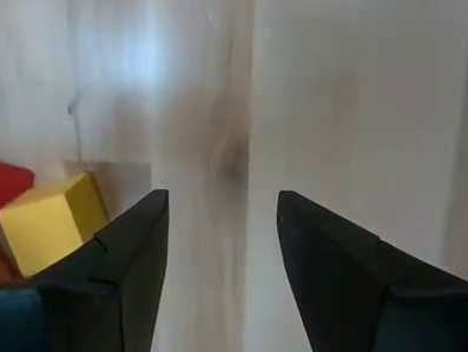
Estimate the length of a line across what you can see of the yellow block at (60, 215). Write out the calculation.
Actual size ≈ 4.2 cm
Edges: (8, 245), (100, 194)
Apparent size = sqrt((100 - 8)^2 + (245 - 194)^2) = 105 px
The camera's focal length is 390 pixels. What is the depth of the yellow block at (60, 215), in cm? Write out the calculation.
Distance = focal length * actual size / apparent size = 390 * 4.2 / 105 = 15.6 cm
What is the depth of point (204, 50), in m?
0.161
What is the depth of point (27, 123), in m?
0.174
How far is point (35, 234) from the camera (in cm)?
15.2
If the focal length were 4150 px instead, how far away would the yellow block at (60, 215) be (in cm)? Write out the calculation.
Distance = focal length * actual size / apparent size = 4150 * 4.2 / 105 = 166.0 cm
